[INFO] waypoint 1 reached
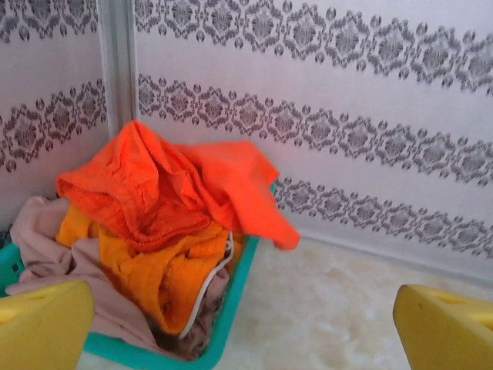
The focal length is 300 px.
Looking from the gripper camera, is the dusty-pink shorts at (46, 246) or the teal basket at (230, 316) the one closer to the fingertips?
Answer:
The teal basket
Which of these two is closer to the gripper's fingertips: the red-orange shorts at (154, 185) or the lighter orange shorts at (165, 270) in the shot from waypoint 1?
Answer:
The lighter orange shorts
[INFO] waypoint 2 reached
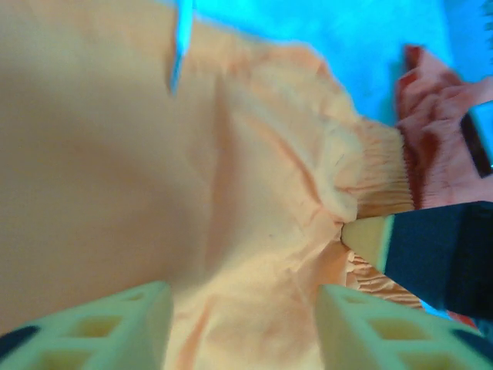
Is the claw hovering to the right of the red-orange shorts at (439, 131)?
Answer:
No
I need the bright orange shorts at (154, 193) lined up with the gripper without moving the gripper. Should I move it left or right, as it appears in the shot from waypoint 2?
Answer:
Right
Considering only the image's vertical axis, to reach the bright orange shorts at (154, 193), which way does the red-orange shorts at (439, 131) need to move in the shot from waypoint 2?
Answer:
Down
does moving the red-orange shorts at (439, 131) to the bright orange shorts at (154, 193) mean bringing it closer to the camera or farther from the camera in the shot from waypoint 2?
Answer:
Closer
